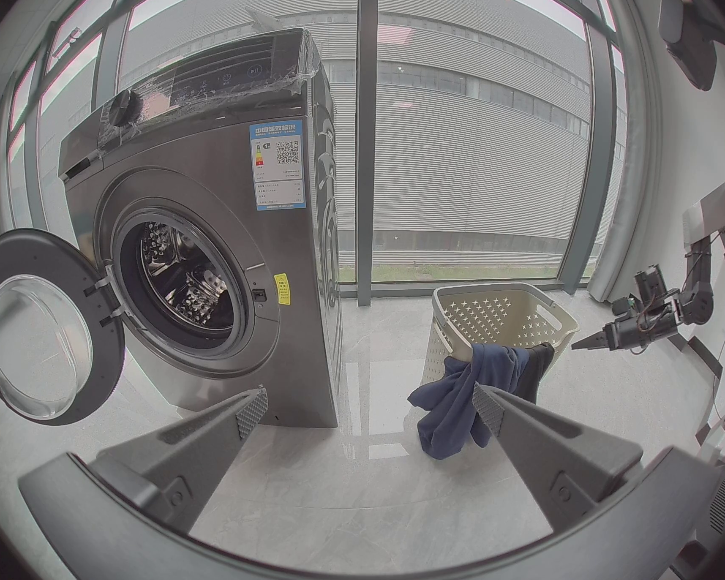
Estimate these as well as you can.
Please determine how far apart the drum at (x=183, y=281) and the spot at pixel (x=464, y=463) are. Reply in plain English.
Straight-line distance, the drum at (x=183, y=281) to the spot at pixel (x=464, y=463): 100.2 cm.

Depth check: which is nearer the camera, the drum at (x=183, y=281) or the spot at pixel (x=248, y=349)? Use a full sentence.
Of the drum at (x=183, y=281) and the spot at pixel (x=248, y=349), the camera is closer to the spot at pixel (x=248, y=349).

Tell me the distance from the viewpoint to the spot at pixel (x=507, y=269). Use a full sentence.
The camera sees the spot at pixel (x=507, y=269) at a depth of 125.2 cm.

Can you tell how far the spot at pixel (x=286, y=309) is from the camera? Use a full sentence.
Judging by eye, the spot at pixel (x=286, y=309) is 34.4 cm from the camera.

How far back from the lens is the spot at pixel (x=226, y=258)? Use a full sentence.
The photo places the spot at pixel (x=226, y=258) at a depth of 30.7 cm.

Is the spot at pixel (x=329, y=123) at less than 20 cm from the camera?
nope

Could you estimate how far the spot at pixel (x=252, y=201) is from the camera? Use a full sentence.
The range from the camera to the spot at pixel (x=252, y=201) is 25.7 cm.

